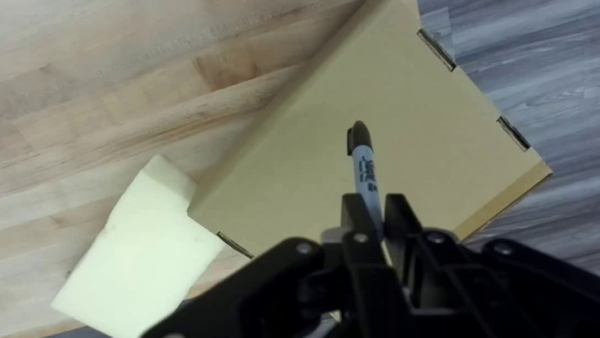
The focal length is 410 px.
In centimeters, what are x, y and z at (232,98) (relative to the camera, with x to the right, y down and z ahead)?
(-7.8, -8.1, 47.3)

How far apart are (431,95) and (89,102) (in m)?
0.377

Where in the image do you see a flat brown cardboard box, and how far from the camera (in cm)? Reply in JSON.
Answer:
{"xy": [300, 162], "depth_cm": 41.1}

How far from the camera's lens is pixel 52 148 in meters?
0.497

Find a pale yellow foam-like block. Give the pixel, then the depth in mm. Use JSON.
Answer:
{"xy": [133, 256], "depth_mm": 498}

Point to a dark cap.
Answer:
(360, 137)

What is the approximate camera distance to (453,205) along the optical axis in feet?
1.423

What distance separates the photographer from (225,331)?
8.6cm

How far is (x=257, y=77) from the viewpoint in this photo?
1.519 feet

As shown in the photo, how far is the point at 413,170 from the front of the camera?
416 millimetres

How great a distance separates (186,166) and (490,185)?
353 mm

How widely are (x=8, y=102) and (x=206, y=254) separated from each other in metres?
0.287

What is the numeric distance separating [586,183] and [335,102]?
155.2 centimetres

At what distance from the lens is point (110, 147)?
497mm

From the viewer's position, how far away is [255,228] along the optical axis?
444 mm

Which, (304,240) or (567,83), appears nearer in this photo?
(304,240)

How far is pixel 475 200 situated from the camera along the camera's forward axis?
0.432 m

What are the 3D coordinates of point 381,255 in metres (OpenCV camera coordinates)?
(0.024, 0.025, 0.118)

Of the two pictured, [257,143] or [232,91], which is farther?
[232,91]

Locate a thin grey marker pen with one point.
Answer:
(367, 175)
